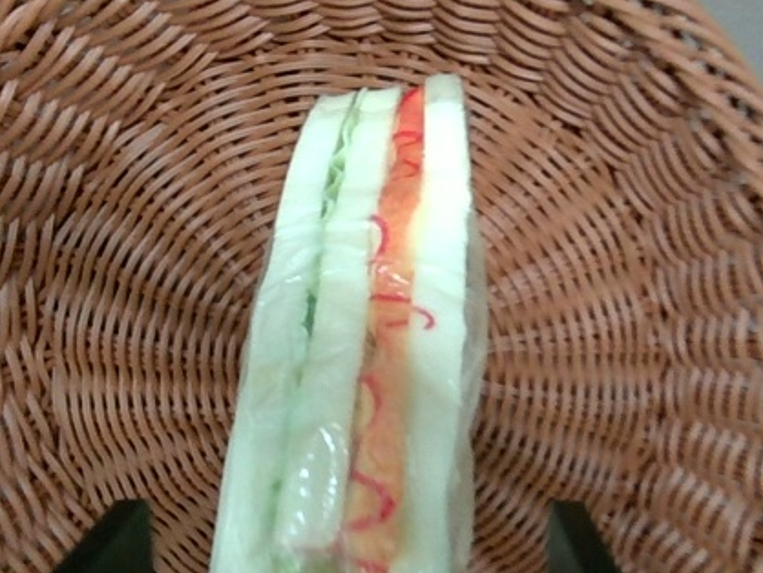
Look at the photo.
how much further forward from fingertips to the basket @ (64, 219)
3.6 in.
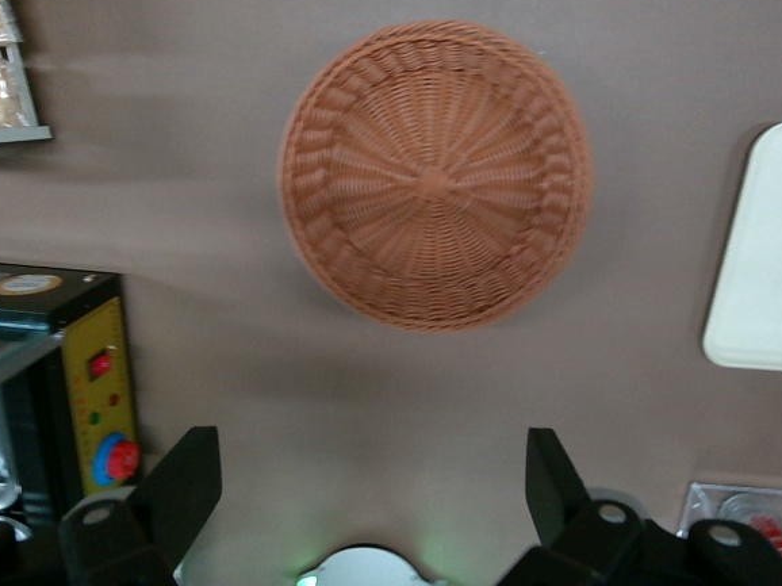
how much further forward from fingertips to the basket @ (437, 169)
15.2 in.
